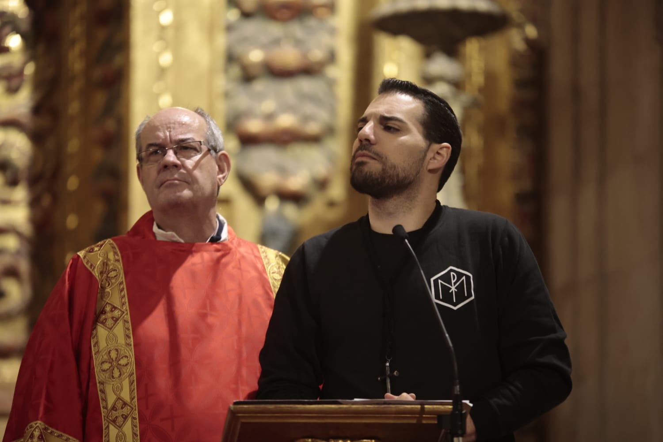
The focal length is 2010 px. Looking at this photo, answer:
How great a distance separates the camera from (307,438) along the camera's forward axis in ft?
15.8

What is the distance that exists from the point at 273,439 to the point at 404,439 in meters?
0.31

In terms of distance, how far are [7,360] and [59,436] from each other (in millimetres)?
4661

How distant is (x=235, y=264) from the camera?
6.85 m

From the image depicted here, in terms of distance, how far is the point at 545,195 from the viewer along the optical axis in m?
10.9

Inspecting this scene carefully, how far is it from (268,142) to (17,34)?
1.53 m

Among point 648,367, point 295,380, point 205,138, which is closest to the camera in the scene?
point 295,380

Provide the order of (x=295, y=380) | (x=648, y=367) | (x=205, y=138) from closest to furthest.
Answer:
(x=295, y=380)
(x=205, y=138)
(x=648, y=367)

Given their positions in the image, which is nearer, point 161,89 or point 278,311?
point 278,311

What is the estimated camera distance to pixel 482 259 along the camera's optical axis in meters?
5.49

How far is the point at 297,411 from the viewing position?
4.59 metres

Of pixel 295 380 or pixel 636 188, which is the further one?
pixel 636 188

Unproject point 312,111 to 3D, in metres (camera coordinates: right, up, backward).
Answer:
(-0.10, 0.59, -10.75)

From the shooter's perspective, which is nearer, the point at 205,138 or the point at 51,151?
the point at 205,138

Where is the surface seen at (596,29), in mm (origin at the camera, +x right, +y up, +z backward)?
(1398, 1009, -10594)

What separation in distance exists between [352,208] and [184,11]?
54.0 inches

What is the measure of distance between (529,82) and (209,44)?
182cm

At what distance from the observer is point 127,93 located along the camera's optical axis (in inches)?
410

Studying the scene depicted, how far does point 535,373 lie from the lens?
5.14 metres

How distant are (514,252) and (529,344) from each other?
12.7 inches

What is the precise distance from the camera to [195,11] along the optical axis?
10.7 m

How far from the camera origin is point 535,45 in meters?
11.1

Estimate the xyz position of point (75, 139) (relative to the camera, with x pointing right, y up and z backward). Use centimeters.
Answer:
(-139, 45, -1095)
